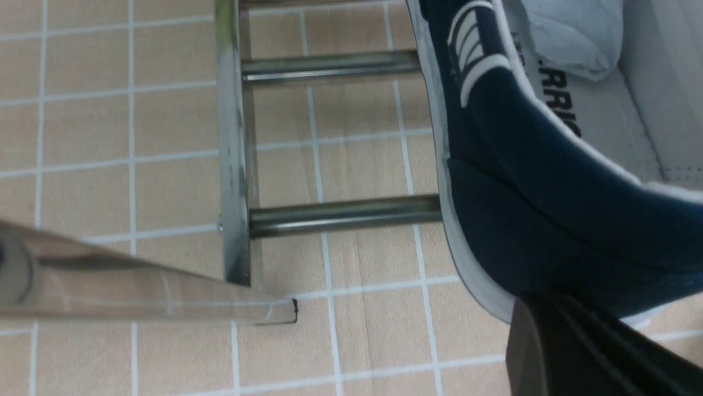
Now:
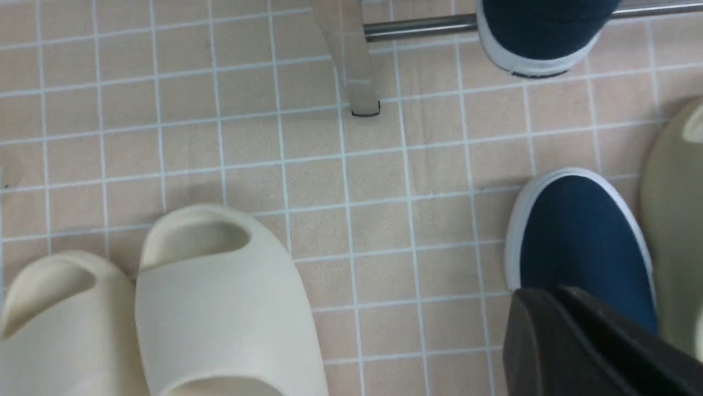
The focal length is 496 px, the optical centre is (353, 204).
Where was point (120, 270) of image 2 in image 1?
out of view
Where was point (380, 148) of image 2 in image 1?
[298, 376]
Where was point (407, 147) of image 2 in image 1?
[343, 376]
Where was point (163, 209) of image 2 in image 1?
out of view
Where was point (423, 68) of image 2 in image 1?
[366, 245]
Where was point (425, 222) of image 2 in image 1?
out of view
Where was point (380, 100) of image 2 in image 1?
[297, 297]
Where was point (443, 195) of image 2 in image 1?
out of view
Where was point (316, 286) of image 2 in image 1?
out of view
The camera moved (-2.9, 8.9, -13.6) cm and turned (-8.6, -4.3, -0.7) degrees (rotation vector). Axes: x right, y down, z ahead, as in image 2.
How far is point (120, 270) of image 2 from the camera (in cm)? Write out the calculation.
Match in image 1: out of view, so can't triangulate
Estimated depth ≈ 38.4 cm
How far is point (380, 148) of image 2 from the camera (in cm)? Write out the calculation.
Match in image 1: (298, 376)
Lens distortion: small
Without the rotation = (298, 376) rotated by (8.6, 4.3, 0.7) degrees = (335, 295)
Disparity in y = 295 - 148 = 147 px
Pixels from centre = 295 - 204 = 91 px
Depth = (focal length * move down - pixels from centre * move ahead) / disparity = (496 * 8.9 - 91 * (-13.6)) / 147 = (4414.4 - (-1237.6)) / 147 = 5652 / 147 = 38.4 cm
